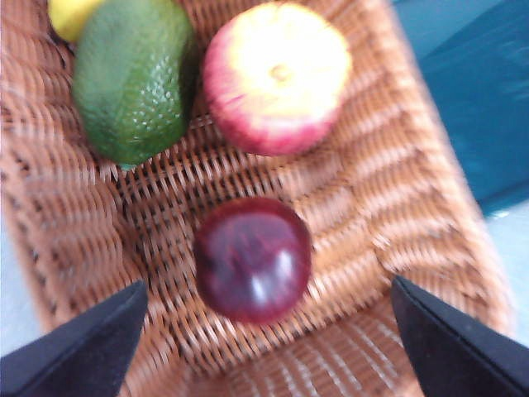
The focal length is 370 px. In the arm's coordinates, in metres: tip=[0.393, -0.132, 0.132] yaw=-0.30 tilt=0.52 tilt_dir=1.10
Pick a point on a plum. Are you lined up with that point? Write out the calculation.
Plum: pixel (252, 259)
Spot straight below the gripper: (265, 282)
Error right in the picture ≈ -0.005 m
Error up in the picture ≈ 0.010 m
Picture right, in the arm's axes = (cos(yaw), sin(yaw)) = (cos(-0.30), sin(-0.30)) = (0.955, -0.296)
Picture up, in the arm's axes = (-sin(yaw), cos(yaw)) = (0.296, 0.955)
Move = error right · picture right + error up · picture up = -0.005 · (0.955, -0.296) + 0.010 · (0.296, 0.955) = (-0.002, 0.011) m
Target = tip + move = (0.393, -0.132) + (-0.002, 0.011) = (0.391, -0.121) m
Length of the move = √((-0.002)² + 0.011²) = 0.011 m
Lined up (within 0.02 m)? 0.011 < 0.02, so yes
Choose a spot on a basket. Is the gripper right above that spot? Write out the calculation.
Basket: pixel (347, 249)
Spot straight below the gripper: (265, 282)
Error right in the picture ≈ 0.055 m
Error up in the picture ≈ 0.015 m
Picture right, in the arm's axes = (cos(yaw), sin(yaw)) = (cos(-0.30), sin(-0.30)) = (0.955, -0.296)
Picture up, in the arm's axes = (-sin(yaw), cos(yaw)) = (0.296, 0.955)
Move = error right · picture right + error up · picture up = 0.055 · (0.955, -0.296) + 0.015 · (0.296, 0.955) = (0.057, -0.002) m
Target = tip + move = (0.393, -0.132) + (0.057, -0.002) = (0.450, -0.134) m
Length of the move = √(0.057² + (-0.002)²) = 0.057 m
Lined up (within 0.02 m)? 0.057 ≥ 0.02, so no
